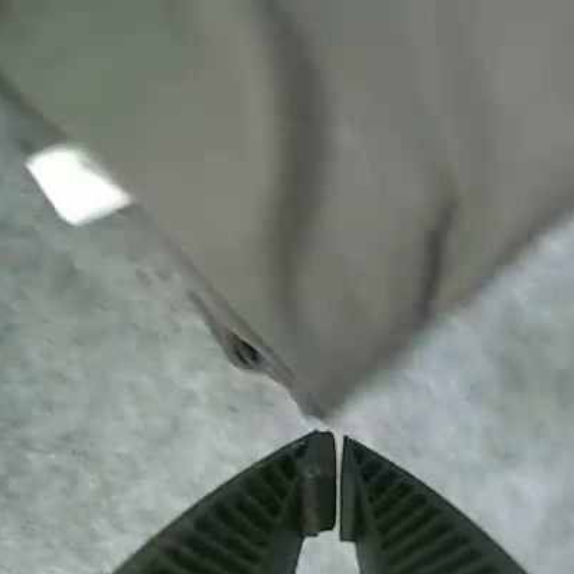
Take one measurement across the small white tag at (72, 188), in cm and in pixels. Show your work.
Physical size ≈ 1.7 cm
Edges: (55, 206), (96, 164)
Size in pixels = √((96 - 55)² + (206 - 164)²) = 59 px
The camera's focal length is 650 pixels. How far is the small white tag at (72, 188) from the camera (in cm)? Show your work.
Distance from the camera = focal length × physical size / size in pixels = 650 × 1.7 / 59 = 18.7 cm
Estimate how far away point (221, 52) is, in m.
0.171
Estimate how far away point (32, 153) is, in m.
0.178
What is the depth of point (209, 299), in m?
0.187
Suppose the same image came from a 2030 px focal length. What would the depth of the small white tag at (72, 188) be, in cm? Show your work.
Distance from the camera = focal length × physical size / size in pixels = 2030 × 1.7 / 59 = 58.5 cm
